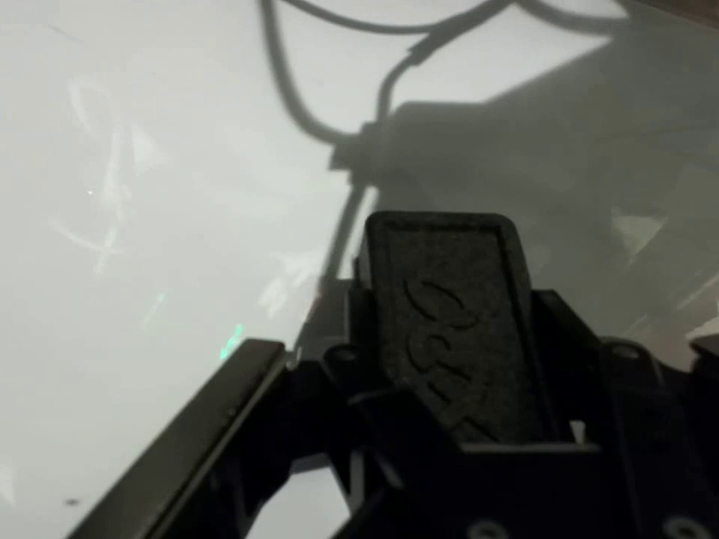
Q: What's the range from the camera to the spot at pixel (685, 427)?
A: Approx. 0.094m
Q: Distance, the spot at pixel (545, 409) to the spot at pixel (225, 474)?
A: Approx. 0.085m
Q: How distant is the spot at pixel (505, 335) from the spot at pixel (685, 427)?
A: Approx. 0.063m
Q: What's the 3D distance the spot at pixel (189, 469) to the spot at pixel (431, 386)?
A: Approx. 0.072m
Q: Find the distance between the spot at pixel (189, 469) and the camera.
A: Approx. 0.087m
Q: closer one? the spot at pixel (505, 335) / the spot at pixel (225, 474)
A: The spot at pixel (225, 474)
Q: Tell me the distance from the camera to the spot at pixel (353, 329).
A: Approx. 0.138m
